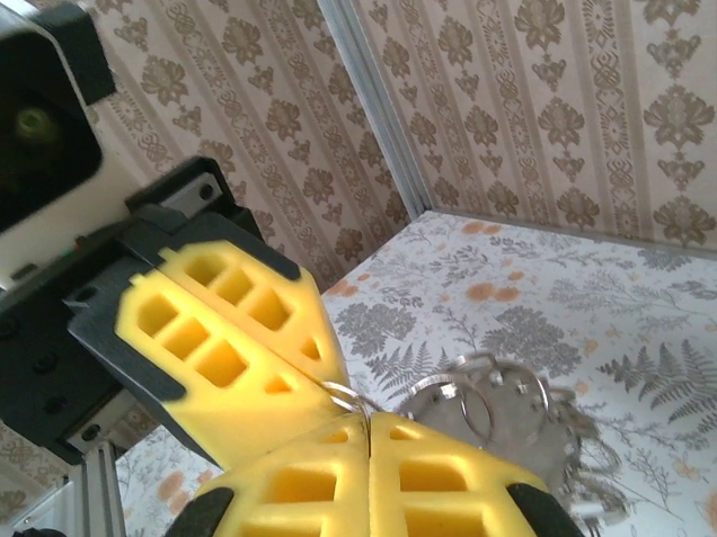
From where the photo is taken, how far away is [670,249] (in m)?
0.551

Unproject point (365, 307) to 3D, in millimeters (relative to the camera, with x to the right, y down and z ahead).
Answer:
(12, 64, 722)

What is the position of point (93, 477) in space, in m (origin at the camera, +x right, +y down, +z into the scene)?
(-0.404, 0.319, 0.667)

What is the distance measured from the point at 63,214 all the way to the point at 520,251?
0.635 meters

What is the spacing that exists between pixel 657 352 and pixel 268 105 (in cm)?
66.3

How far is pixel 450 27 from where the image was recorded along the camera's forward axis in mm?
631

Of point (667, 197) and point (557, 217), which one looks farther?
point (557, 217)

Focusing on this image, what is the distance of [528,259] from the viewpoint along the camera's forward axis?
2.115 feet

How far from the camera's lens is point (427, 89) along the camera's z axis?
0.746m

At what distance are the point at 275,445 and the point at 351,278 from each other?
71.0 cm

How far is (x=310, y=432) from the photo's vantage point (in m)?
0.081

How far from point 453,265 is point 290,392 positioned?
2.074 ft

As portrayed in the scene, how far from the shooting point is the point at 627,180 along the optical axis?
565 mm

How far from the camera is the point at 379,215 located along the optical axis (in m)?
0.926

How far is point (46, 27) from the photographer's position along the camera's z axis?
3.97 inches

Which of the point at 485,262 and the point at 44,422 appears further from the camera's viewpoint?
the point at 485,262

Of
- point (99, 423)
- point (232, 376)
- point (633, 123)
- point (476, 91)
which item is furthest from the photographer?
point (476, 91)

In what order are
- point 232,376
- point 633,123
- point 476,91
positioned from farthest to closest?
1. point 476,91
2. point 633,123
3. point 232,376

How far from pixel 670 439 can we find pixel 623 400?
0.050m

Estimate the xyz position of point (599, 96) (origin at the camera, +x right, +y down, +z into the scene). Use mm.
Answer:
(293, -210, 527)

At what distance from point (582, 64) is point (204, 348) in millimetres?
575

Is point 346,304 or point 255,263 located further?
point 346,304

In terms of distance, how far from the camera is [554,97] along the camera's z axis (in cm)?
57.4
